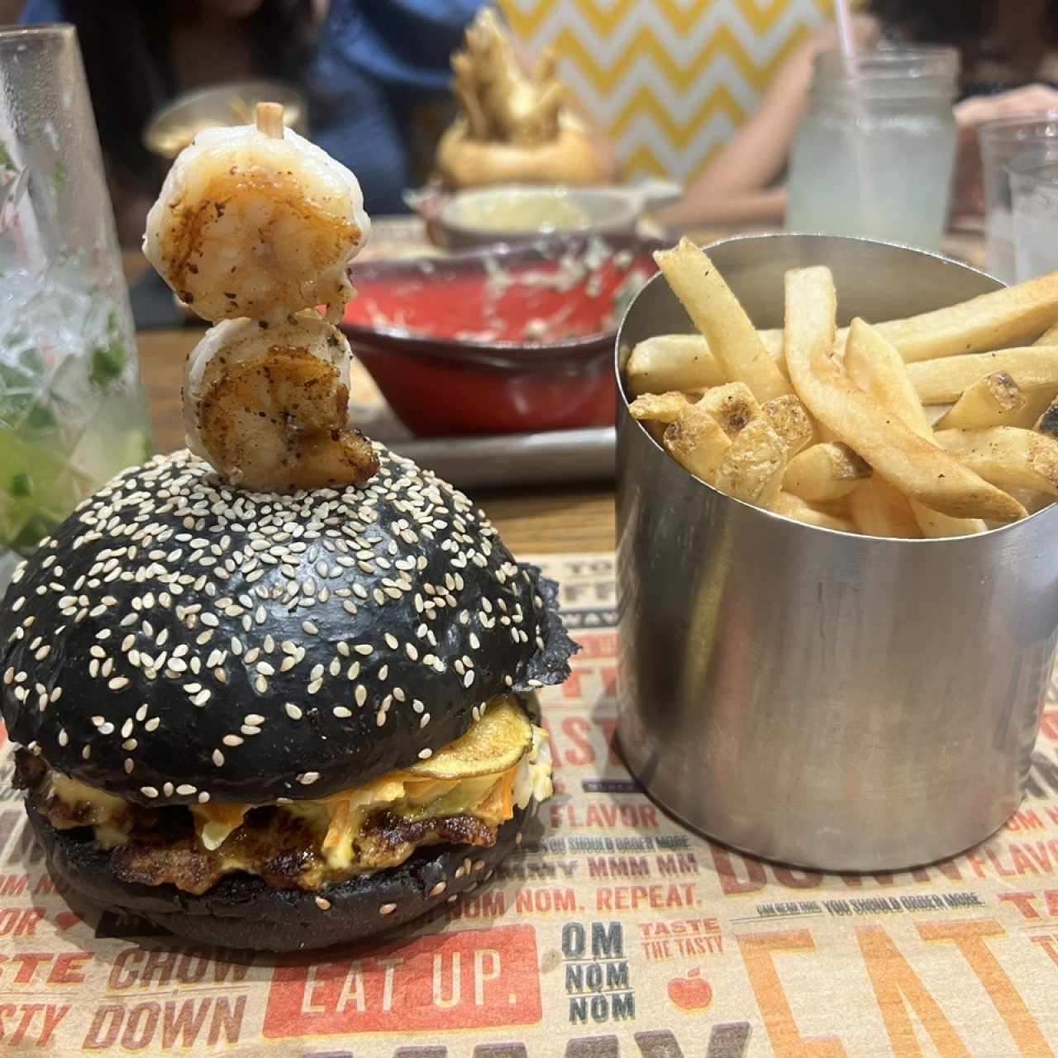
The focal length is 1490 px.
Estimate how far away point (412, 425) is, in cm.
48.8
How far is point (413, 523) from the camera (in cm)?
31.7
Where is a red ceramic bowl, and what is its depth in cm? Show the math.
Position in the image: (498, 333)
Edges: (358, 355), (656, 270)
Span in the image = √((656 − 358)² + (355 − 270)²) = 310 px
Real span ≈ 11.1 cm
Distance from the camera = focal length × real span / span in the image = 1490 × 11.1 / 310 = 53.4 cm
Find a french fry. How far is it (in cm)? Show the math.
Position in the image: (872, 415)
Edges: (787, 273), (994, 521)
Span in the image = √((994 − 787)² + (521 − 273)²) = 323 px
Real span ≈ 6.5 cm
Distance from the camera = focal length × real span / span in the image = 1490 × 6.5 / 323 = 30.0 cm
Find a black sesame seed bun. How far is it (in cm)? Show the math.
Position in the image: (276, 907)
Edges: (56, 881), (479, 881)
Span in the image = 479 − 56 = 423 px
Real span ≈ 8.5 cm
Distance from the camera = focal length × real span / span in the image = 1490 × 8.5 / 423 = 29.9 cm
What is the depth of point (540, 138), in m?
0.728
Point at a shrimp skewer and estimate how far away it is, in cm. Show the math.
Position in the image: (274, 278)
Edges: (258, 106), (287, 490)
Span in the image = √((287 − 258)² + (490 − 106)²) = 385 px
Real span ≈ 7.4 cm
Distance from the camera = focal length × real span / span in the image = 1490 × 7.4 / 385 = 28.6 cm
